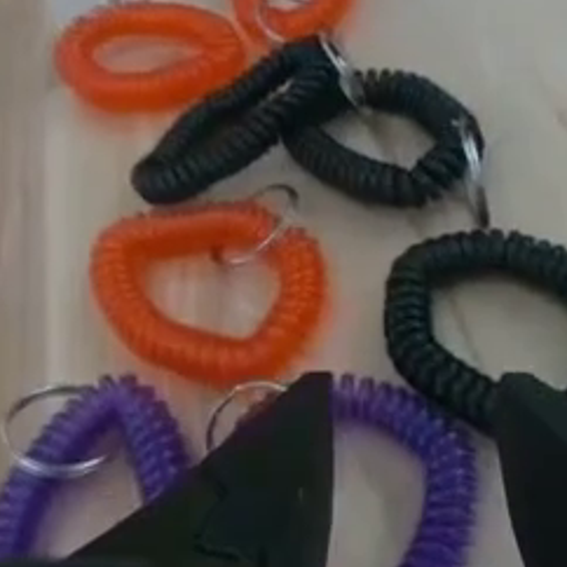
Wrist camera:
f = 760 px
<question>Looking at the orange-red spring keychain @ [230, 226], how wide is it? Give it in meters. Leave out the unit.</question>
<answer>0.050</answer>
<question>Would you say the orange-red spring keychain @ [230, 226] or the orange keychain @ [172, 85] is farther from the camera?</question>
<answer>orange keychain</answer>
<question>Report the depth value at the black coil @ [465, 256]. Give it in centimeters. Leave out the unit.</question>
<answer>16.3</answer>
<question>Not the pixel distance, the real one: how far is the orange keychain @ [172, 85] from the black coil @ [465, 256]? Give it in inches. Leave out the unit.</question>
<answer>4.3</answer>
